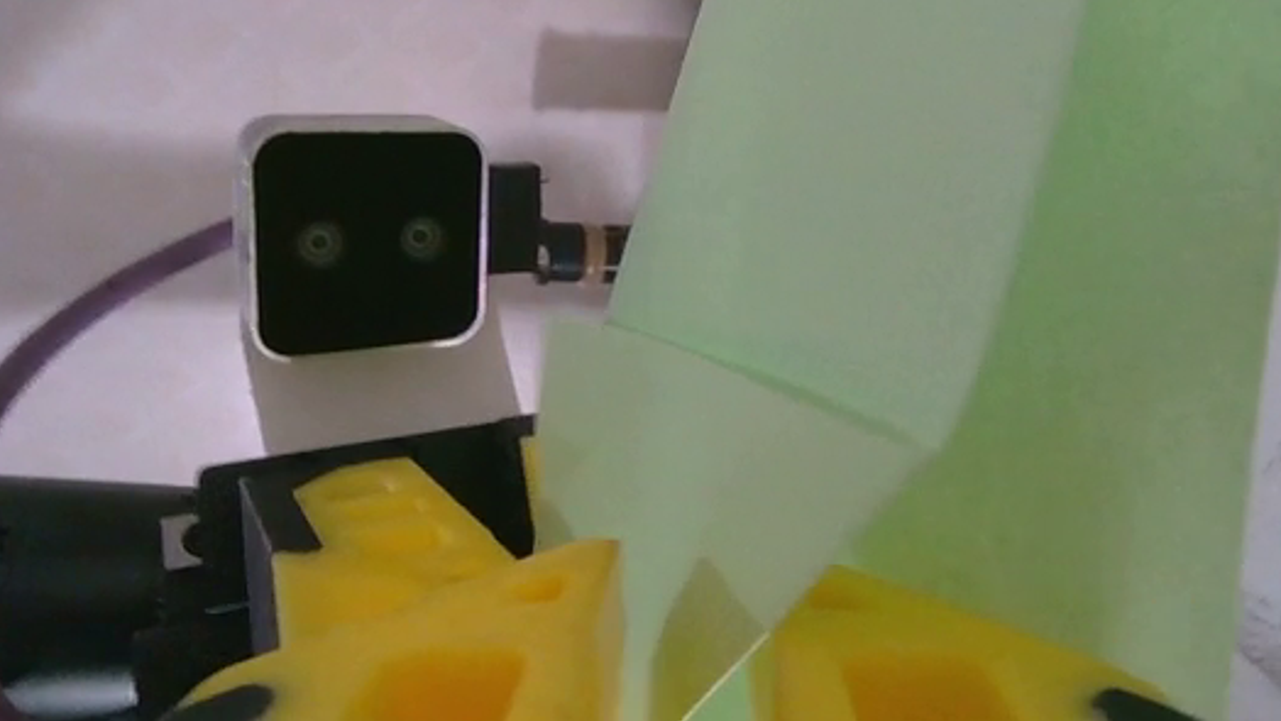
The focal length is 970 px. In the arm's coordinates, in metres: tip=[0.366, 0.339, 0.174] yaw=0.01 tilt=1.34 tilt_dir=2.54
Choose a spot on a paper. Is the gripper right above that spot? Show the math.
Paper: pixel (952, 67)
Spot straight below the gripper: right of the image
Offset right in the image ≈ -0.014 m
Offset up in the image ≈ 0.062 m
Image right, in the arm's axes = (cos(yaw), sin(yaw)) = (cos(0.01), sin(0.01)) = (1.000, 0.010)
Image up, in the arm's axes = (-sin(yaw), cos(yaw)) = (-0.010, 1.000)
Move = offset right · image right + offset up · image up = -0.014 · (1.000, 0.010) + 0.062 · (-0.010, 1.000) = (-0.015, 0.062) m
Goal = tip + move = (0.366, 0.339) + (-0.015, 0.062) = (0.351, 0.401) m
Distance to move = √((-0.015)² + 0.062²) = 0.064 m
Lined up (within 0.02 m)? 0.064 ≥ 0.02, so no
